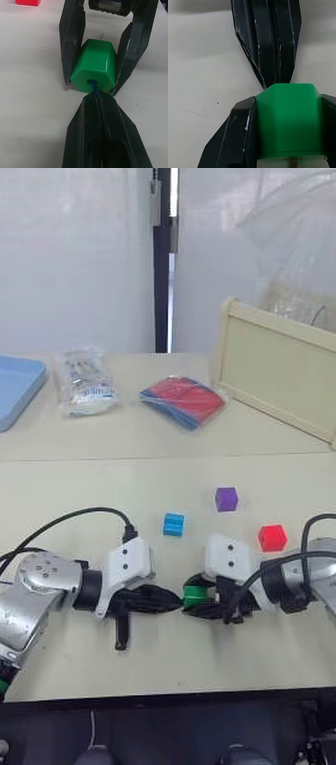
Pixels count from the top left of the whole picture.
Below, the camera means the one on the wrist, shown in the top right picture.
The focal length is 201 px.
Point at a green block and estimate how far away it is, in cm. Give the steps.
Pixel: (289, 119)
Endpoints: (288, 84), (292, 157)
Size in the image = sqrt((292 - 288)^2 + (157 - 84)^2) = 73 px
Physical size ≈ 2.8 cm
Distance = focal length * physical size / size in the image = 201 * 2.8 / 73 = 7.7 cm
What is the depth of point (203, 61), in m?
0.117
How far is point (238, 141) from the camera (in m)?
0.063
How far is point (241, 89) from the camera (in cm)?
11.1
